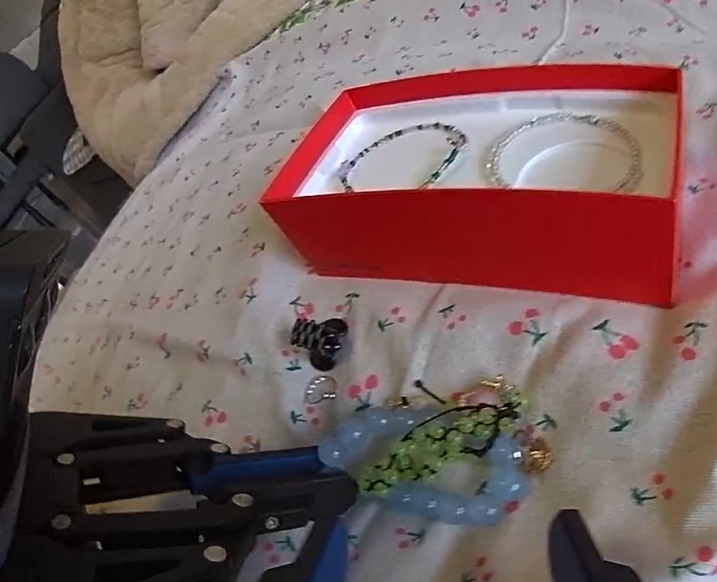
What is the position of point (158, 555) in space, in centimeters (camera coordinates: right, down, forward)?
(-6.0, 7.0, 11.9)

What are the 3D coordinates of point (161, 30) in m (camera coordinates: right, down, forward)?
(-0.324, -0.424, 0.680)

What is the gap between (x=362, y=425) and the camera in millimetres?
197

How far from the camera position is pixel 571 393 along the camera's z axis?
0.162m

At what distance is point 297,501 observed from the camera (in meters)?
0.162

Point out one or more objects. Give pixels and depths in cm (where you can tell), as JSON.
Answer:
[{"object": "blue bracelet", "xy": [439, 482]}, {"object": "red box", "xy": [489, 228], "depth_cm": 17.9}]

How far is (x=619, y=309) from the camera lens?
6.83 inches

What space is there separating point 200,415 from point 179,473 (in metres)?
0.075

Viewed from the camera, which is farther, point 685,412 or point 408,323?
point 408,323

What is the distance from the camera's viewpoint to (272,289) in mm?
270

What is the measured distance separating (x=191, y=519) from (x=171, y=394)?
5.90 inches

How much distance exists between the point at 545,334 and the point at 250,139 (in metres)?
0.330

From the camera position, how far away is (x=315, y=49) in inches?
18.75

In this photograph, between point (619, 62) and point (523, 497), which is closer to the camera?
point (523, 497)

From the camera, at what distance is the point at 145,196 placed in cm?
52.6

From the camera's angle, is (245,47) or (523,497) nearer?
(523,497)

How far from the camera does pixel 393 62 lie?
0.367 m

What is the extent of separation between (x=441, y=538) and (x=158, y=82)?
744mm
